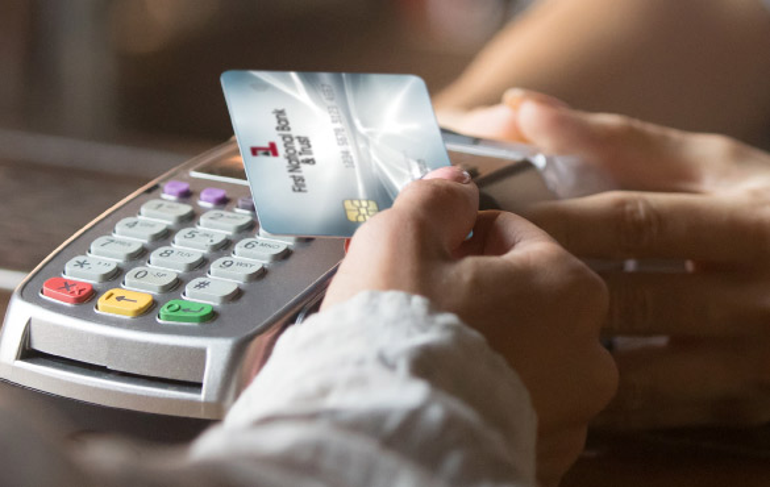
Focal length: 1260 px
Seen from the camera, the grey key at x=200, y=240 lies at a depth of 33 centimeters.
Comparing how far pixel x=733, y=400 and pixel x=336, y=378 are from the camera, the nearer is pixel x=336, y=378.
The image puts pixel x=657, y=356 at a depth of 39 centimeters.
The segment joining the grey key at x=200, y=240 and pixel x=657, y=356 has a length of 15 centimeters.
Going straight from pixel x=302, y=196 to pixel x=733, y=400 covers 15 centimeters.
The distance from the camera to pixel x=302, y=196 is 34 centimeters.
